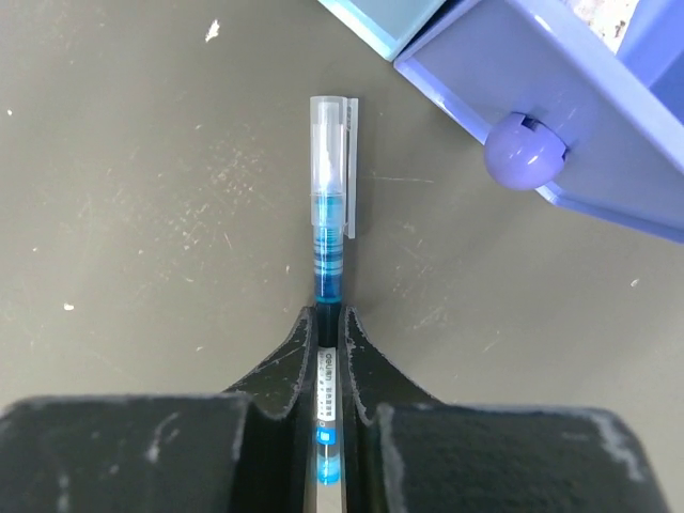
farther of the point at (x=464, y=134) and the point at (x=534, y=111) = point at (x=464, y=134)
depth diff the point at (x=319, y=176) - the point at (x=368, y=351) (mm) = 30
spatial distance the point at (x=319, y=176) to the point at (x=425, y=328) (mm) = 67
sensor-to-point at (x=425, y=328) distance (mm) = 153
